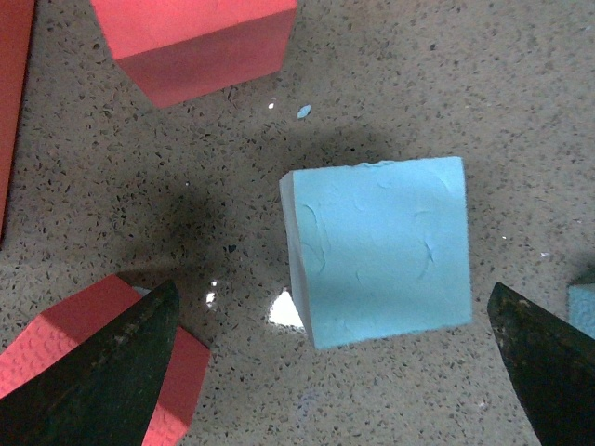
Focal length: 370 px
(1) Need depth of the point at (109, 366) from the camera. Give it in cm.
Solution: 6.8
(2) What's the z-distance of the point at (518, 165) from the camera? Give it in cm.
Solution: 19.3
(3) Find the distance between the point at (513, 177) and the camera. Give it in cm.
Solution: 19.2
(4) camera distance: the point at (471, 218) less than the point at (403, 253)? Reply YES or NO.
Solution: NO.
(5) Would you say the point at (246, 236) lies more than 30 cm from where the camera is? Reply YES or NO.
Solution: NO.
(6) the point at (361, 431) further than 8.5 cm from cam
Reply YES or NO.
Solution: YES.
